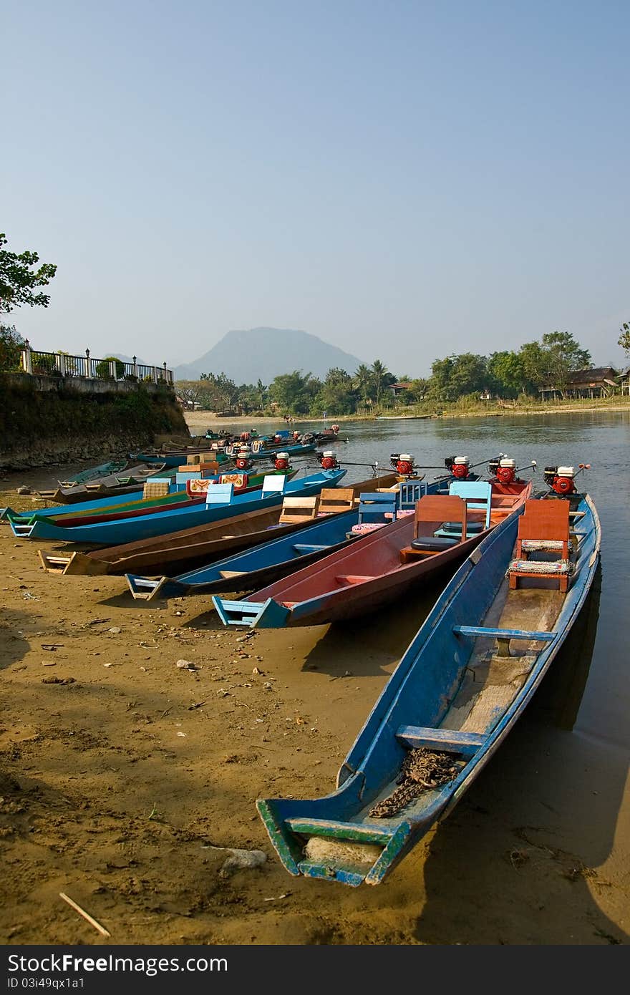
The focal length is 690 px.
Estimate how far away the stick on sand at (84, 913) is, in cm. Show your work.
Opposite edges: (59, 892), (109, 938)
Physical size ≈ 26.9 cm
Size in pixels = √((109 − 59)² + (938 − 892)²) = 68 px
Depth = focal length × physical size / size in pixels = 690 × 26.9 / 68 = 273.0 cm
